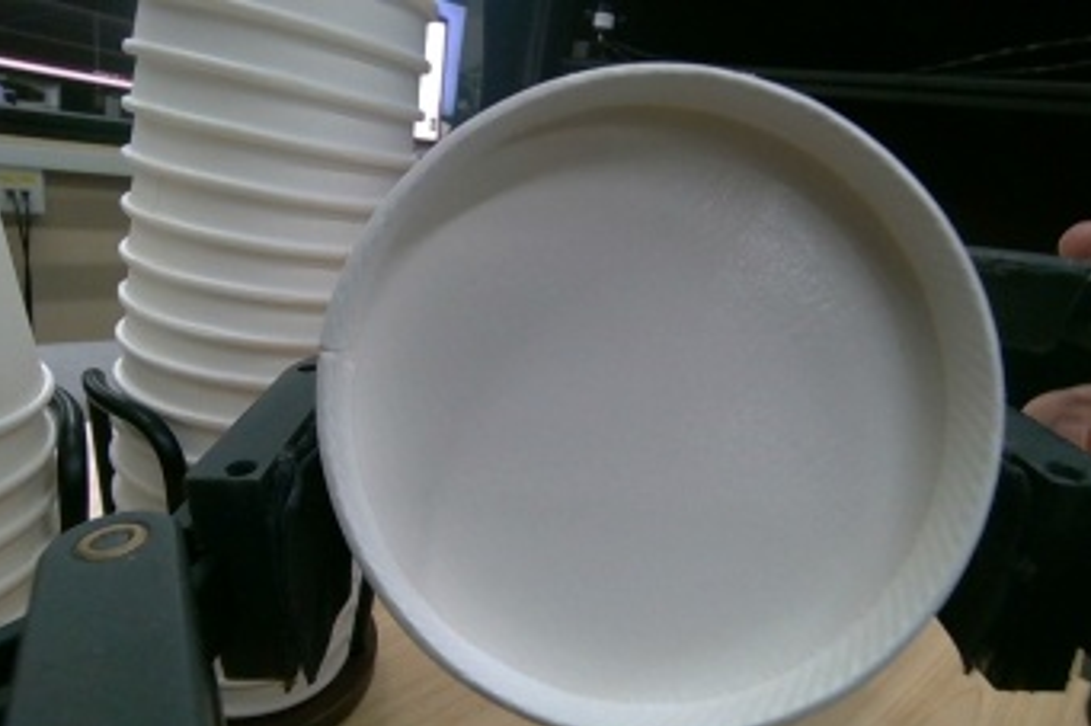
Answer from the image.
Looking at the picture, what's the actual width of the paper cup seen at x=660, y=375 in centimeters? Just the number. 6.9
Estimate how far from the lens the paper cup seen at x=660, y=375 is. In centimeters, please. Just the number. 7.9
